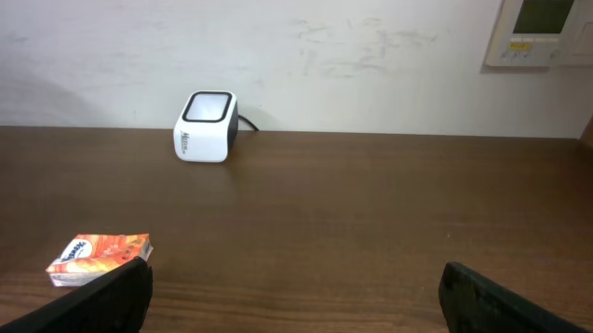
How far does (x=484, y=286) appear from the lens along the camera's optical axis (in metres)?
0.075

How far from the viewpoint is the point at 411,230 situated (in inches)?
14.38

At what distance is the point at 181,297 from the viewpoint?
28.0 centimetres

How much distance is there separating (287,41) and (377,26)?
6.37 inches

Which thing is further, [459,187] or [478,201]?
[459,187]

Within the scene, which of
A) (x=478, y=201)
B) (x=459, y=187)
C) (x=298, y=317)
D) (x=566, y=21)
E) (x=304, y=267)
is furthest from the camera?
(x=566, y=21)

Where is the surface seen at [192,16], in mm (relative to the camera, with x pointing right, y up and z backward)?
(-186, 268, -532)

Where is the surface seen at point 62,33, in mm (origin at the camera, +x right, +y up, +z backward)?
(-436, 248, -553)

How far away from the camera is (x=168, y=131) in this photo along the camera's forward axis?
0.623m

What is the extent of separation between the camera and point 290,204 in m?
0.410

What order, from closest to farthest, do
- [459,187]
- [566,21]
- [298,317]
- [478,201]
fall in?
[298,317] < [478,201] < [459,187] < [566,21]

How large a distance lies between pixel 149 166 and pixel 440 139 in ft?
1.787

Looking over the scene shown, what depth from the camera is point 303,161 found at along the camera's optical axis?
1.693ft

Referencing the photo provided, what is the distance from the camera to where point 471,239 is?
1.157ft

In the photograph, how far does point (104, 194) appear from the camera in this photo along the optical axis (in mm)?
422

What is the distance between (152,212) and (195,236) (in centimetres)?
8.3

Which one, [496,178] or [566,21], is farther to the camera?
[566,21]

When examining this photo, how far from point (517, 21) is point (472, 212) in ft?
1.177

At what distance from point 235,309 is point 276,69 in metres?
0.437

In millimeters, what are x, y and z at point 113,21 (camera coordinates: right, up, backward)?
(-333, 263, -540)

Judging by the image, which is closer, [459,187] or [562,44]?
[459,187]

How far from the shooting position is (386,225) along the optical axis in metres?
0.373

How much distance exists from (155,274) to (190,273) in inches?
1.34
